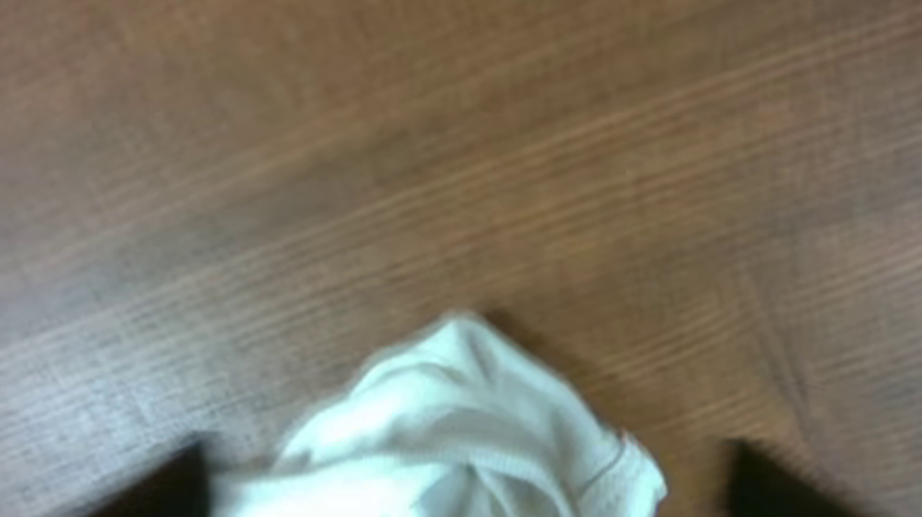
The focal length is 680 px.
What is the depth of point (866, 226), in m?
0.142
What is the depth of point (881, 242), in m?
0.141
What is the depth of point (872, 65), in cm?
14.6
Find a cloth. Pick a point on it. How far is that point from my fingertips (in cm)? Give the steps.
Where the fingertips would meet: pixel (484, 467), depth ≈ 9.5 cm
Cloth: pixel (453, 484), depth ≈ 14.9 cm
Forward = object depth - fingertip depth = 14.9 - 9.5 = 5.4 cm
Right of the fingertips ≈ -0.7 cm
Down from the fingertips ≈ 2.4 cm
Distance = sqrt(forward^2 + right^2 + down^2) = sqrt(5.4^2 + (-0.7)^2 + 2.4^2) = 6.0 cm
